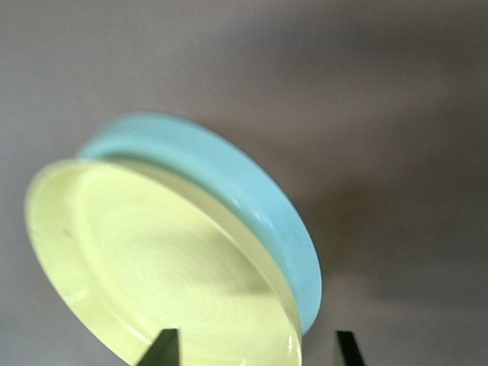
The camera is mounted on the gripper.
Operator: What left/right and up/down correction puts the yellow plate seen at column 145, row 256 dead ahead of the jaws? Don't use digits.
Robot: Left by eight centimetres, then up by two centimetres
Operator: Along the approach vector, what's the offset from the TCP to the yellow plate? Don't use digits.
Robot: Eight centimetres
